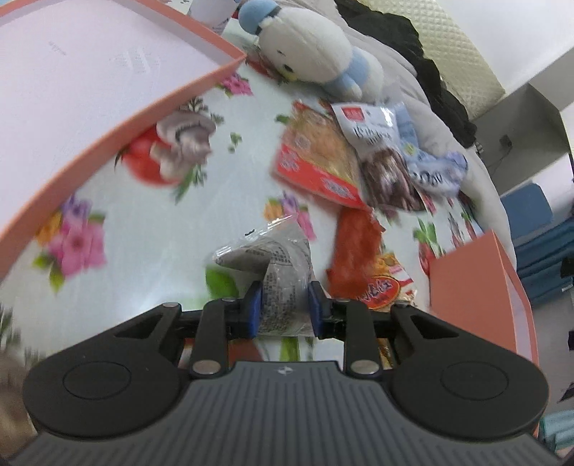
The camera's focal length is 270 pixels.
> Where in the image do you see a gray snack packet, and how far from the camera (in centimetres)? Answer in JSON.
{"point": [276, 267], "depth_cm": 14.5}
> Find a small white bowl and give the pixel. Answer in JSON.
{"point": null}
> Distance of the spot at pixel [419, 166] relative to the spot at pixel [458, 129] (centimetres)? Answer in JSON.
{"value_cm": 38.6}
